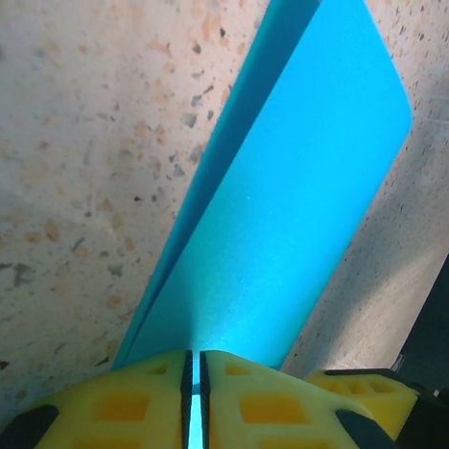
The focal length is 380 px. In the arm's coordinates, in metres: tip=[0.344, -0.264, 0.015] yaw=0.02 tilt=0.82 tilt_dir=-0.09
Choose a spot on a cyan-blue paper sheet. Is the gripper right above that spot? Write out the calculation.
Cyan-blue paper sheet: at (313, 127)
Where the gripper would land: (183, 356)
Error right in the picture ~ 0.046 m
Error up in the picture ~ 0.050 m
Picture right, in the arm's axes = (cos(yaw), sin(yaw)) = (cos(0.02), sin(0.02)) = (1.000, 0.020)
Picture up, in the arm's axes = (-sin(yaw), cos(yaw)) = (-0.020, 1.000)
Move = error right * picture right + error up * picture up = 0.046 * (1.000, 0.020) + 0.050 * (-0.020, 1.000) = (0.045, 0.051) m
New position = tip + move = (0.344, -0.264) + (0.045, 0.051) = (0.389, -0.213) m
Length of the move = sqrt(0.045**2 + 0.051**2) = 0.068 m
Lined up (within 0.02 m)? 0.068 >= 0.02, so no
